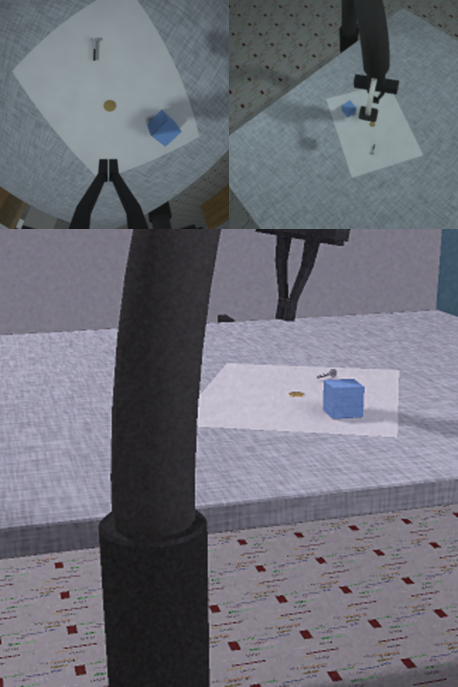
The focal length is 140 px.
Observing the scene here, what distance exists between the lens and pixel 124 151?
0.954 ft

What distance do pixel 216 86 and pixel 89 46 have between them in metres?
0.249

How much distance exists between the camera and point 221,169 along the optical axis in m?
1.389

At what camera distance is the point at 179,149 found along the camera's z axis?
28.7 centimetres

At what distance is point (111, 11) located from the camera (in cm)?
18.0

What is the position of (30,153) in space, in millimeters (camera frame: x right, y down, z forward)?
(-214, 100, 308)

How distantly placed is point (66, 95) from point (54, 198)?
1.272 ft

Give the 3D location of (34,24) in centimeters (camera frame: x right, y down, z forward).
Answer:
(-13.9, -16.0, 18.5)

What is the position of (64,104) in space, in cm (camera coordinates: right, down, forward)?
(-9.2, -1.8, 25.0)

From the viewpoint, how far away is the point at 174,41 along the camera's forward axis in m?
0.197

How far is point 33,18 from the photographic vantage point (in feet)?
0.589

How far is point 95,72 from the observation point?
22.4 centimetres

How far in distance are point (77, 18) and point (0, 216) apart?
5.286ft

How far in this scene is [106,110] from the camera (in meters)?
0.250

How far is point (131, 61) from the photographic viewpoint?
21.5 centimetres

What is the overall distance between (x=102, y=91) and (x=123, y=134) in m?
0.096
